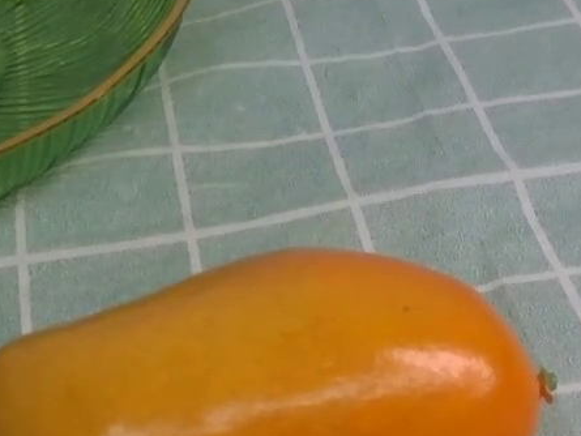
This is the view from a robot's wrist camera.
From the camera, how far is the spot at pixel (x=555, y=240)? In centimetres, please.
32.3 centimeters
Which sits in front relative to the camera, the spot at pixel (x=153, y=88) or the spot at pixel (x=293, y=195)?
the spot at pixel (x=293, y=195)
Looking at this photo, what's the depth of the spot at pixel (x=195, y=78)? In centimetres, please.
40.4 centimeters
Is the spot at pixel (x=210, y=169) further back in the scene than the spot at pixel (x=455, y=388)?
yes
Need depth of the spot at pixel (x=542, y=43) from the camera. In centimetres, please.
40.1 centimeters
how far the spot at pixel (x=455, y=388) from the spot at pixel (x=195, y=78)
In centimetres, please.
20.2 centimeters
